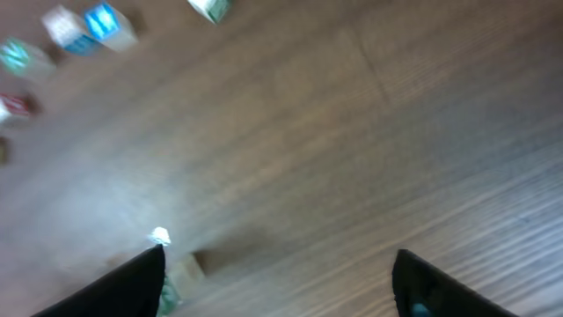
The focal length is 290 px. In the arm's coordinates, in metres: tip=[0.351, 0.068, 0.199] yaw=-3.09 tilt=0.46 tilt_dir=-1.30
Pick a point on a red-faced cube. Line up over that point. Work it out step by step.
Red-faced cube: pixel (14, 110)
Where the gripper would land: (301, 193)
Error right in the picture ≈ -0.335 m
Error up in the picture ≈ 0.093 m
Picture right, in the arm's axes = (cos(yaw), sin(yaw)) = (cos(-3.09), sin(-3.09)) = (-0.999, -0.052)
Picture up, in the arm's axes = (-sin(yaw), cos(yaw)) = (0.052, -0.999)
Move = error right * picture right + error up * picture up = -0.335 * (-0.999, -0.052) + 0.093 * (0.052, -0.999) = (0.340, -0.075) m
Target = tip + move = (0.351, 0.068) + (0.340, -0.075) = (0.691, -0.007) m
Distance to move = sqrt(0.340^2 + (-0.075)^2) = 0.348 m
Lined up before the move (within 0.02 m)? 0.348 >= 0.02, so no
